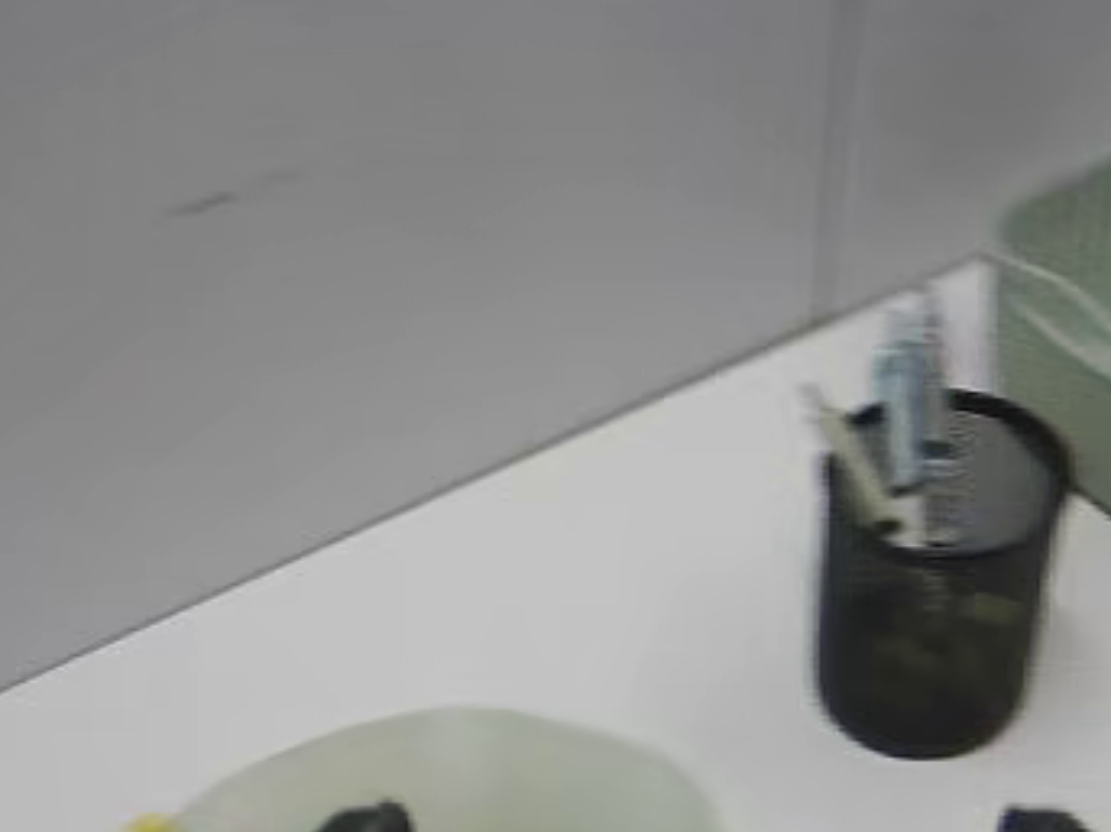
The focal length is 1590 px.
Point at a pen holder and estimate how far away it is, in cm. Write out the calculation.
Pixel: (927, 632)
Edge pixels: (822, 571), (1046, 580)
Span in pixels = sqrt((1046 - 822)^2 + (580 - 571)^2) = 224 px
Real span: about 7.0 cm
Distance = focal length * real span / span in pixels = 1590 * 7.0 / 224 = 49.7 cm
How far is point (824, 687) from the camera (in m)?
0.556
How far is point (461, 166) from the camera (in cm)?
57.2
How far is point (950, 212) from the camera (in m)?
0.745
